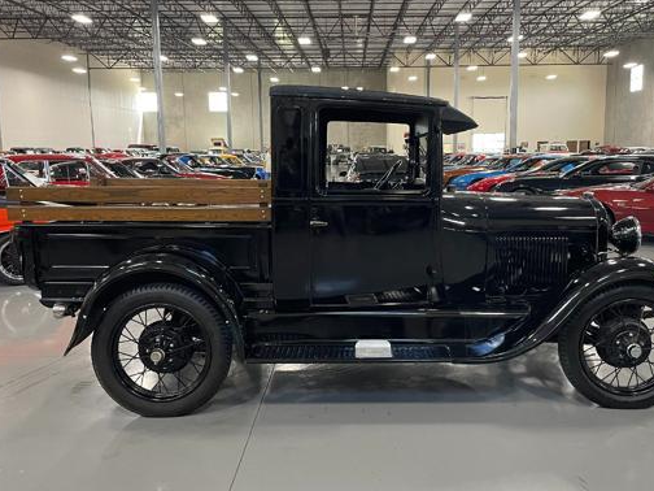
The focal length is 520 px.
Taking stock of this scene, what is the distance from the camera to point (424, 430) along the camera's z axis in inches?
119

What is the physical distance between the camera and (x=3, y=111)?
25685 millimetres

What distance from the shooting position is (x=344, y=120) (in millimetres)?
3297

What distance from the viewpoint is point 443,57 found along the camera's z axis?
34.0m

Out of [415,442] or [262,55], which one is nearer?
[415,442]

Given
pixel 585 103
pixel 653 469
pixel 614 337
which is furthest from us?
pixel 585 103

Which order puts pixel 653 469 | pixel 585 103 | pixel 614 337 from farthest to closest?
pixel 585 103 > pixel 614 337 > pixel 653 469

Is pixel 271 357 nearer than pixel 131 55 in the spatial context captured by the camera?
Yes

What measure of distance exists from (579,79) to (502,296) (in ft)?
116

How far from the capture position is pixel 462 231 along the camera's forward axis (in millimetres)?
3248

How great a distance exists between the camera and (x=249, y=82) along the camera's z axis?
1577 inches

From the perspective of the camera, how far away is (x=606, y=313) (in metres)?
3.28

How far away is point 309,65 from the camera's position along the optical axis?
121ft

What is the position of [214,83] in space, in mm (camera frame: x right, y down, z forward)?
(-8382, -12148, 39979)

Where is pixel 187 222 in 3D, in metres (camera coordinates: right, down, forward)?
(-0.85, -0.14, 3.26)

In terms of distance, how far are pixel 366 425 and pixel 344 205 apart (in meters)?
1.30

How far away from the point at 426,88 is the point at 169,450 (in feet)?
111

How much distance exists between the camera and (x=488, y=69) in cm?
3385

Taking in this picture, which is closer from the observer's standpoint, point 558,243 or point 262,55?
point 558,243

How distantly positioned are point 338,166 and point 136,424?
2084mm

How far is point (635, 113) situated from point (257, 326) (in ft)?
107

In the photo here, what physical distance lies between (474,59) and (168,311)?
3504 centimetres

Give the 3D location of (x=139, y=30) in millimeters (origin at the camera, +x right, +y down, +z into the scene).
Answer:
(-9671, -11132, 27795)
